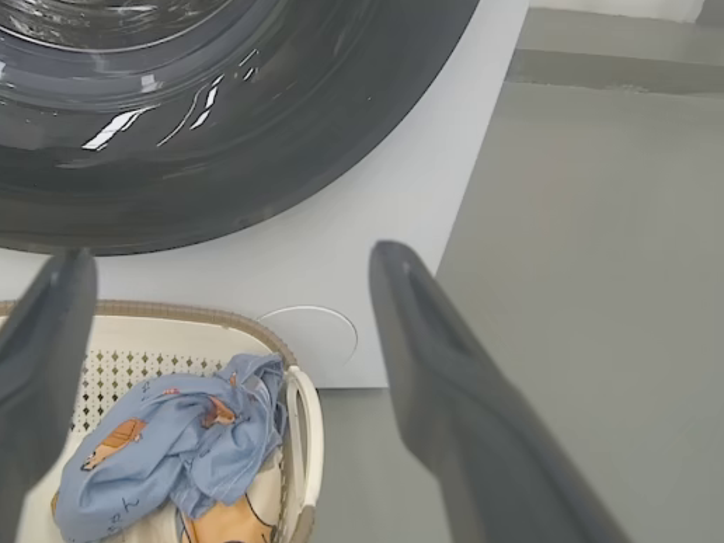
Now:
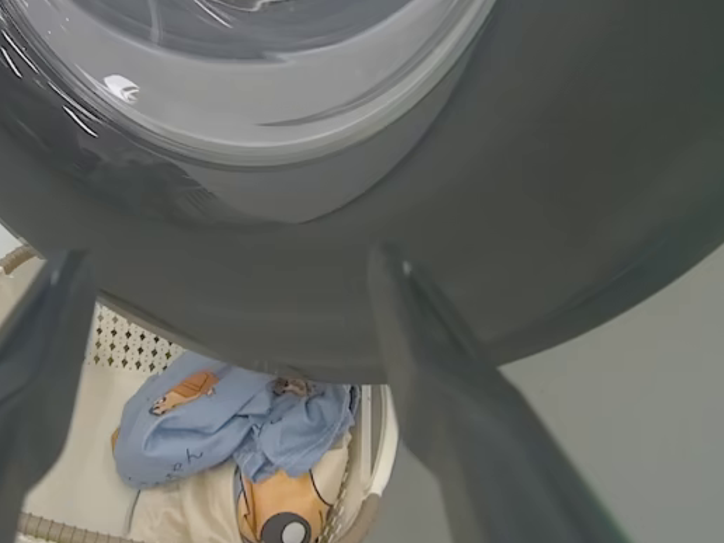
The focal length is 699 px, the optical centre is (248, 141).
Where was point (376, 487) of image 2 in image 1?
[309, 499]
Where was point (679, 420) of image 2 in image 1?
[599, 384]
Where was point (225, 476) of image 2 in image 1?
[166, 518]
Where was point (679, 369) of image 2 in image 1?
[593, 337]
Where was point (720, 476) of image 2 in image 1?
[644, 430]
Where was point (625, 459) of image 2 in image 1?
[554, 431]
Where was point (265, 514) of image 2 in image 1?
out of view
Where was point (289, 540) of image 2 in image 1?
out of view
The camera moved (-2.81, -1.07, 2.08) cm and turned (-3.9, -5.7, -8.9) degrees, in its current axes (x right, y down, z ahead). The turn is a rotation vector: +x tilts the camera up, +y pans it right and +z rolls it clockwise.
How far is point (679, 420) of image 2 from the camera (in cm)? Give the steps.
In image 1: (599, 384)
Lens distortion: too large to triangulate
Depth ~ 63.6 cm
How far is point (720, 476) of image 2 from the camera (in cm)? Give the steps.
In image 1: (644, 430)
Lens distortion: too large to triangulate
Depth ~ 59.7 cm
